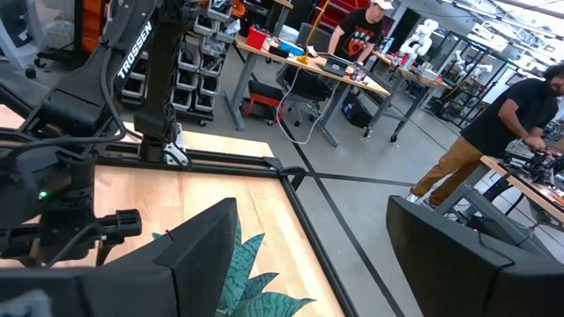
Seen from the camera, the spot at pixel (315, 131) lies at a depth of 3.50 meters.
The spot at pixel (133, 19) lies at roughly 0.40 meters from the camera.
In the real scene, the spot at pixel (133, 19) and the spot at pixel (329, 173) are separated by 2.54 meters, point to point.
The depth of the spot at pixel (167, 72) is 0.56 meters.
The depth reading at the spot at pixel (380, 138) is 4.18 meters.
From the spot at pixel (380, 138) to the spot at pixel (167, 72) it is 3.99 meters.
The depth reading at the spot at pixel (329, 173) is 2.83 meters.
